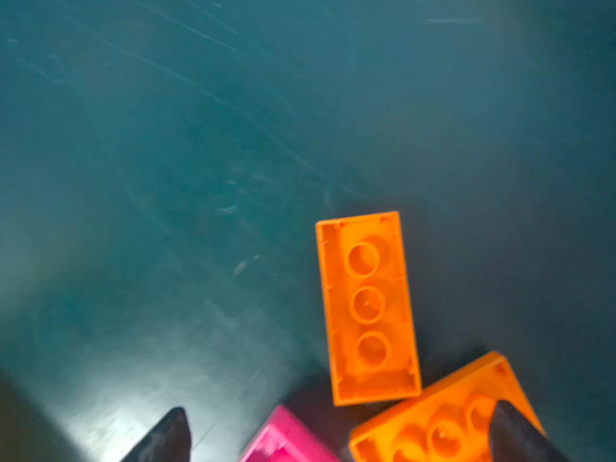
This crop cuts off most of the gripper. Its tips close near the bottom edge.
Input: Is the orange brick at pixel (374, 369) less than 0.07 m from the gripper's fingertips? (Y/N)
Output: Y
